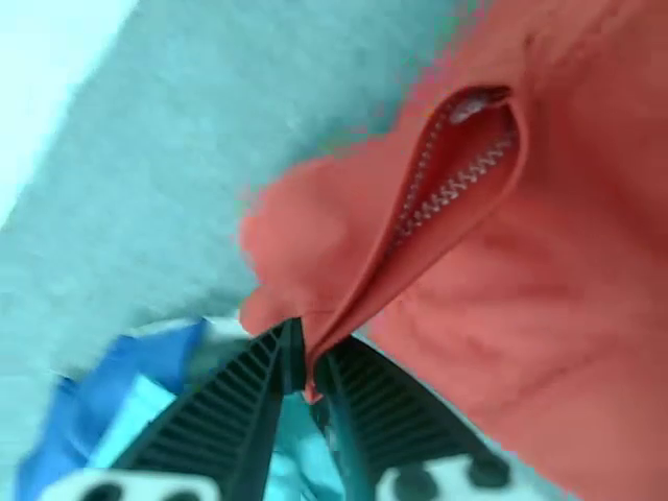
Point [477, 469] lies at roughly 78 millimeters from the camera.
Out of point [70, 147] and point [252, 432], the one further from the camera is point [70, 147].
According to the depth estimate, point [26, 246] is 326 millimeters from the camera.
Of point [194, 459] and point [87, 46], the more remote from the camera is point [87, 46].
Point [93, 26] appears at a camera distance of 279 millimeters.
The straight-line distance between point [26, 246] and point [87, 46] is 141 millimeters.
